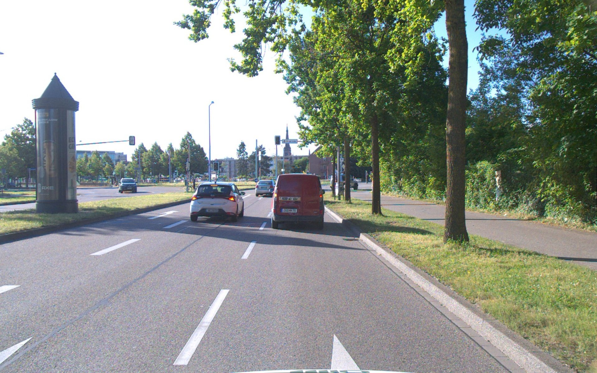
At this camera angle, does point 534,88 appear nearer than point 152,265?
No

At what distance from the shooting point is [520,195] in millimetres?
18857

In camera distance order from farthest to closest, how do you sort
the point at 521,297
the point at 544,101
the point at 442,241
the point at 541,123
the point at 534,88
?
the point at 541,123 → the point at 544,101 → the point at 534,88 → the point at 442,241 → the point at 521,297

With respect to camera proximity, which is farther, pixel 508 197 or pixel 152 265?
pixel 508 197

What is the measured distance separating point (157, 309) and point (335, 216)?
17189 mm

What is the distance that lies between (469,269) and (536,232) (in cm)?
677

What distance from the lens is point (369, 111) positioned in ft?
57.8

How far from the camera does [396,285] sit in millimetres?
7648

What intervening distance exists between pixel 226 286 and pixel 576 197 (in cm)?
1191

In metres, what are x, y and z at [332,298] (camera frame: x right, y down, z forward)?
(0.39, 1.48, 6.76)

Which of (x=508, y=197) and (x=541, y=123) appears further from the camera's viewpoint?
(x=508, y=197)

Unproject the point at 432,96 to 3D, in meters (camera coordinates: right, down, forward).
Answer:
(4.48, -2.89, 17.51)

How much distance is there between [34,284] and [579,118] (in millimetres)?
13834

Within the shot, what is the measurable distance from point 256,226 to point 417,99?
6992mm

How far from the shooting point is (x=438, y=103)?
1811cm

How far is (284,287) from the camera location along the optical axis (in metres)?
7.44

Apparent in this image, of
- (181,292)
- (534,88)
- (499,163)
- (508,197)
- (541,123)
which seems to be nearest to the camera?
(181,292)

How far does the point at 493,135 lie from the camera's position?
2526 centimetres

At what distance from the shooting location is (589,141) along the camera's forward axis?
13593 mm

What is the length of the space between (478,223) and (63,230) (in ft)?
43.4

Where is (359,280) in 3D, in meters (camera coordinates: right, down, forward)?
(0.90, 1.48, 8.04)

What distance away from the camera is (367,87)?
68.0ft

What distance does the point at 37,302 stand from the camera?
6359 millimetres
